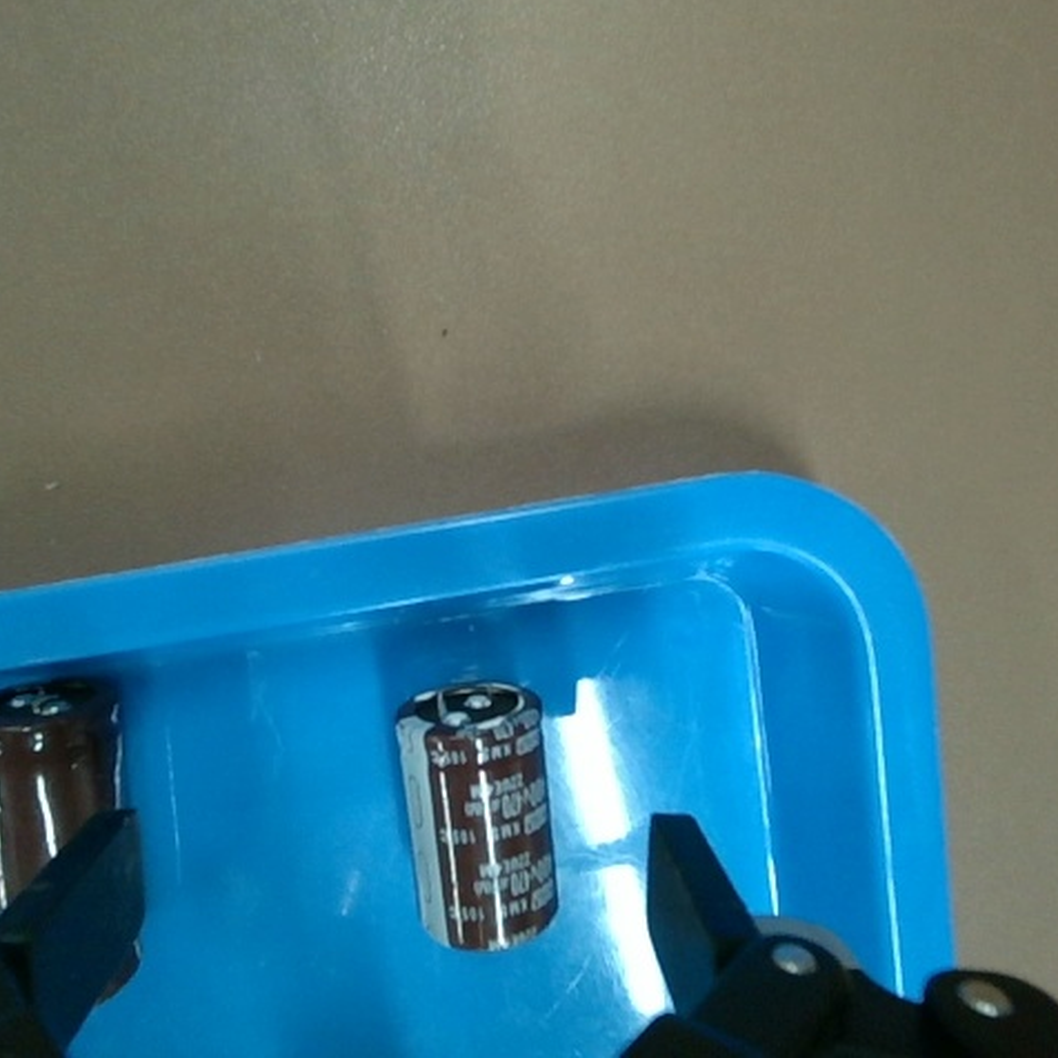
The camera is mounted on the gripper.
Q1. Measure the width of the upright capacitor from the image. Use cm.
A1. 2.8 cm.

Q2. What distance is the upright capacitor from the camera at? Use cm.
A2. 16.4 cm.

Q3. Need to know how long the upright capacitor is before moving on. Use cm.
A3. 5.3 cm.

